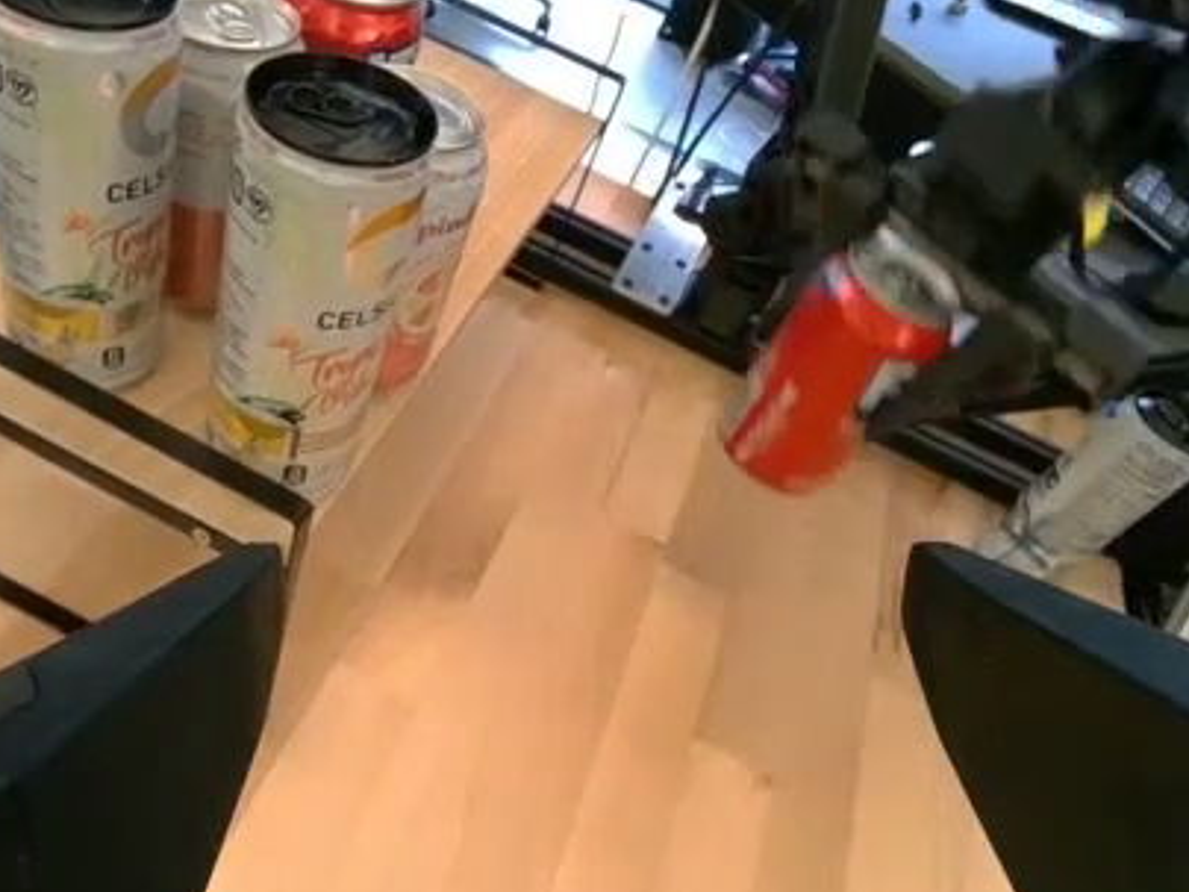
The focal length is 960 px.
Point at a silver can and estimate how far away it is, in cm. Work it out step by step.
Pixel: (1152, 446)
Edge pixels: (1064, 456), (1130, 523)
Apparent span = √((1130 - 1064)² + (523 - 456)²) = 94 px
Actual span ≈ 5.5 cm
Distance = focal length · actual span / apparent span = 960 · 5.5 / 94 = 56.2 cm
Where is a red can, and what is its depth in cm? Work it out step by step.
Pixel: (863, 328)
Edge pixels: (745, 469), (925, 259)
Apparent span = √((925 - 745)² + (469 - 259)²) = 277 px
Actual span ≈ 12.9 cm
Distance = focal length · actual span / apparent span = 960 · 12.9 / 277 = 44.7 cm
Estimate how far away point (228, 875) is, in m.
0.40
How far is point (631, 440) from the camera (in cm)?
64.8
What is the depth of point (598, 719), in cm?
50.2
